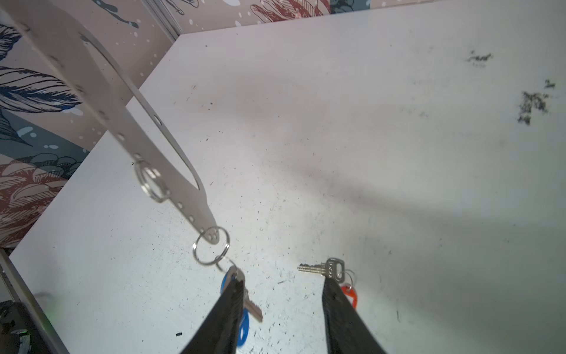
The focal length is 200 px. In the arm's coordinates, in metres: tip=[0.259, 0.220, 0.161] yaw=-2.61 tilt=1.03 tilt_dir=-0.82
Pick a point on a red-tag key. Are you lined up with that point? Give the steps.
Red-tag key: at (327, 268)
Spot straight below the gripper: (327, 293)
Gap right in the image ≈ 0.003 m
Gap up in the image ≈ 0.024 m
Image right, in the arm's axes = (cos(yaw), sin(yaw)) = (cos(-2.61), sin(-2.61)) = (-0.862, -0.507)
Image up, in the arm's axes = (-sin(yaw), cos(yaw)) = (0.507, -0.862)
Move = gap right * image right + gap up * image up = 0.003 * (-0.862, -0.507) + 0.024 * (0.507, -0.862) = (0.010, -0.022) m
New position = tip + move = (0.259, 0.220) + (0.010, -0.022) = (0.269, 0.198) m
Length of the move = sqrt(0.010^2 + (-0.022)^2) = 0.024 m
Lined up (within 0.02 m)? 0.024 >= 0.02, so no
